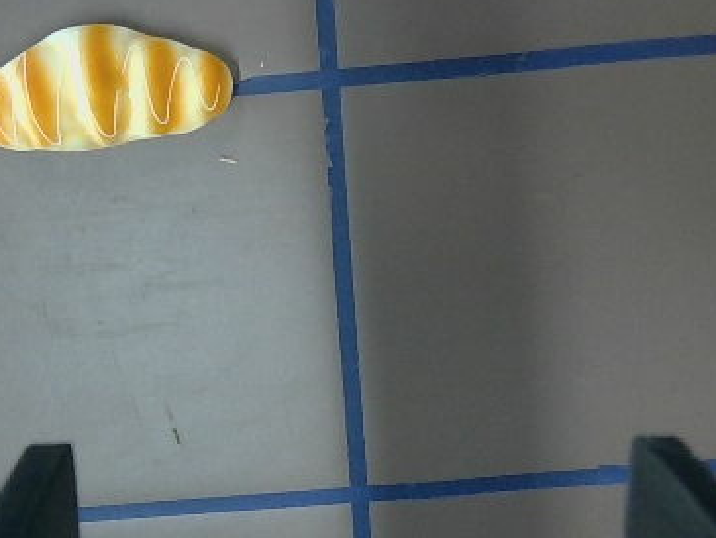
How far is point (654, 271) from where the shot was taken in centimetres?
51.2

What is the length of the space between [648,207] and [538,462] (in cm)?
15.6

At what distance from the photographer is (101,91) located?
1.460ft

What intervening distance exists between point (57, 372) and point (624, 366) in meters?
0.317

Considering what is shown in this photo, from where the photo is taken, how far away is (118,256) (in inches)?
19.39

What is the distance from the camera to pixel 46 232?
19.17 inches

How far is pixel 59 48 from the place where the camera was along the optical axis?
0.444 metres

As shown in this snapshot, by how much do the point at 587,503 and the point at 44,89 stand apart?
378 millimetres

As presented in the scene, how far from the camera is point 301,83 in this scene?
1.558ft

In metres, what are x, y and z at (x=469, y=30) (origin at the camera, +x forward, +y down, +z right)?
(0.474, -0.123, 0.057)

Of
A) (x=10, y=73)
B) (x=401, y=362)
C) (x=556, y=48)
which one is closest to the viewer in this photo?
(x=10, y=73)

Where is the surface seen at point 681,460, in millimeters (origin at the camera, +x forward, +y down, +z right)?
(137, 27, 46)

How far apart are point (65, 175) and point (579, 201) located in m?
0.275

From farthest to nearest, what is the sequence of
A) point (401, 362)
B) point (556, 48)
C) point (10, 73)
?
point (401, 362)
point (556, 48)
point (10, 73)

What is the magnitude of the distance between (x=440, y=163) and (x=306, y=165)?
7.1 cm

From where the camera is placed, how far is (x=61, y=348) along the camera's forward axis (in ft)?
1.653

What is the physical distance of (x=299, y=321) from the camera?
0.508 meters

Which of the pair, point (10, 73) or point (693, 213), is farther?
point (693, 213)

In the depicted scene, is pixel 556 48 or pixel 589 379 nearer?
pixel 556 48

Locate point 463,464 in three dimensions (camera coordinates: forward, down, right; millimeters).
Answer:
(535, 111, 60)

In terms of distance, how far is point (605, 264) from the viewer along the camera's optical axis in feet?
1.672

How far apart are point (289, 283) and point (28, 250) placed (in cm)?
14.4

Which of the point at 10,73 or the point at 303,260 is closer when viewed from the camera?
the point at 10,73
